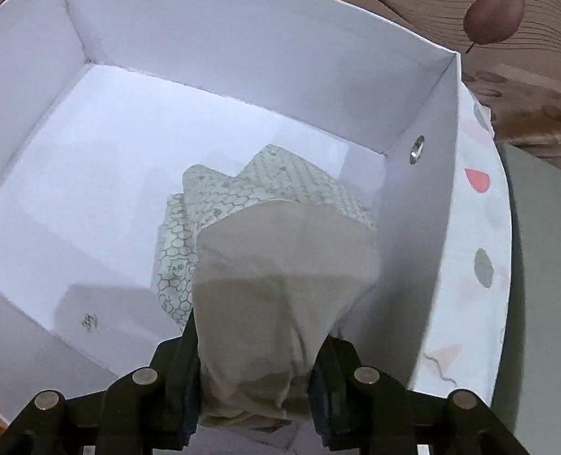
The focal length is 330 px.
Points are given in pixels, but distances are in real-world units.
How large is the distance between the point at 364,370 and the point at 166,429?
2.09 inches

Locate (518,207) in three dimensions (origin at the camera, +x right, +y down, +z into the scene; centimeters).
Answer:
(26.3, -2.2, 29.9)

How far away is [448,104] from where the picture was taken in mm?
156

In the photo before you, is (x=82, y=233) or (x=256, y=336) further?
(x=82, y=233)

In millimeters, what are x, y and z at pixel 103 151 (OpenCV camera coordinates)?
(-130, -57, 218)

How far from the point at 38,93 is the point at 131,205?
5.00 inches

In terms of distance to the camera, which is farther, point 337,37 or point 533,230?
point 533,230

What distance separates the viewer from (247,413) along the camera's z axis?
0.290 feet

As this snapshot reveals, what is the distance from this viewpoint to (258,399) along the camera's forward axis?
3.43 inches

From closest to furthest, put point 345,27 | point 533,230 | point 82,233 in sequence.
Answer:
point 345,27
point 82,233
point 533,230

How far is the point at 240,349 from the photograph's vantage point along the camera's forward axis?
9.0 cm

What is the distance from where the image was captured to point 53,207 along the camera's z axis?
199mm

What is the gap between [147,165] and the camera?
0.723 feet

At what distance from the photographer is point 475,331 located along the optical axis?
8.32 inches

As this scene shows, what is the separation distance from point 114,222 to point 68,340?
87mm

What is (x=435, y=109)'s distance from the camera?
0.17 meters

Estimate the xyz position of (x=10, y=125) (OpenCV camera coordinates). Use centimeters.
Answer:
(-20.0, -7.8, 18.1)

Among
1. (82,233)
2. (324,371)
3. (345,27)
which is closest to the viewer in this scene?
(324,371)

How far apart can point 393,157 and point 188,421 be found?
21.8cm

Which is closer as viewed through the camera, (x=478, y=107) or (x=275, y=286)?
(x=275, y=286)

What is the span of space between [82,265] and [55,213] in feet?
0.15

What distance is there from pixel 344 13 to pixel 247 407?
0.18m

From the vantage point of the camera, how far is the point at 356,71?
7.31 inches
